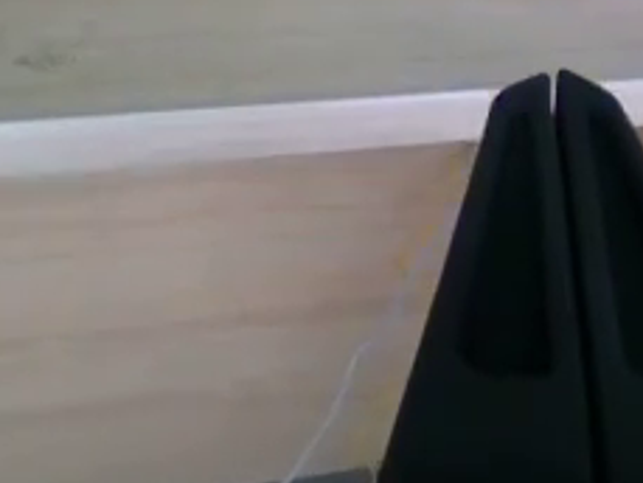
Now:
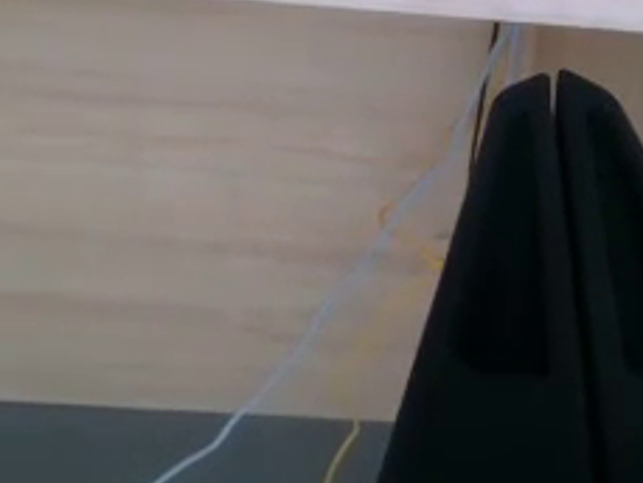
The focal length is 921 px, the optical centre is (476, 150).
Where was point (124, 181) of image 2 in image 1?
[100, 274]
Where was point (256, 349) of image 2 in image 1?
[249, 420]
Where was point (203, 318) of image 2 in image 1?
[190, 400]
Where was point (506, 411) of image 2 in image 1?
on the gripper
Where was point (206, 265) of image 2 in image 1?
[193, 345]
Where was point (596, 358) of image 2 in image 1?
on the gripper
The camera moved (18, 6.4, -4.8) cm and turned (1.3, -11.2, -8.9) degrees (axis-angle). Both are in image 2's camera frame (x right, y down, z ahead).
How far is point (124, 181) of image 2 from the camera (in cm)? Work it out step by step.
In image 1: (100, 274)
Lens distortion: small
With the camera's turn undone = (100, 274) rotated by (-1.3, 11.2, 8.9) degrees = (280, 244)
Parallax in x = 280 - 124 = 156 px
Pixels from centre = 280 - 476 = -196 px
Depth = (focal length * move right - pixels from centre * move ahead) / parallax = (921 * 18 - (-196) * (-4.8)) / 156 = (16578 - 940.8) / 156 = 15637.2 / 156 = 100.2 cm
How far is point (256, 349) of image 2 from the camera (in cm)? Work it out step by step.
In image 1: (249, 420)
Lens distortion: small
With the camera's turn undone = (249, 420) rotated by (-1.3, 11.2, 8.9) degrees = (393, 410)
Parallax in x = 393 - 256 = 137 px
Pixels from centre = 393 - 476 = -83 px
Depth = (focal length * move right - pixels from centre * move ahead) / parallax = (921 * 18 - (-83) * (-4.8)) / 137 = (16578 - 398.4) / 137 = 16179.6 / 137 = 118.1 cm
